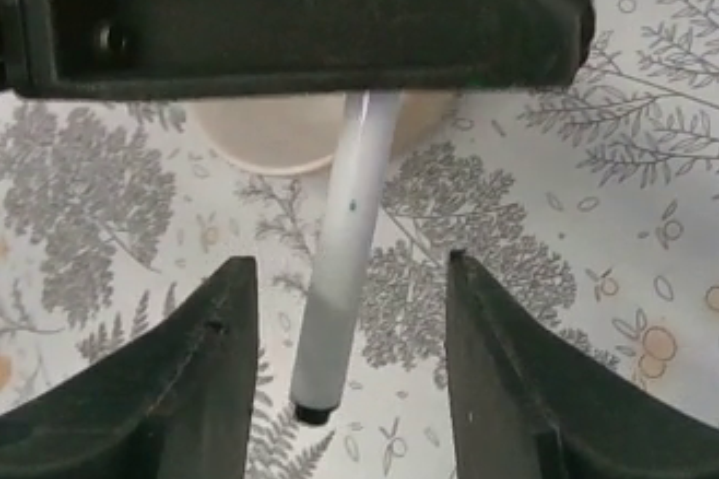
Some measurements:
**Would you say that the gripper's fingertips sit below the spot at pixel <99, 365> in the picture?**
No.

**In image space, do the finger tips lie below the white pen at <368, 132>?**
Yes.

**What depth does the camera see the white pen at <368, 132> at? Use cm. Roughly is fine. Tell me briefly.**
15 centimetres or so.

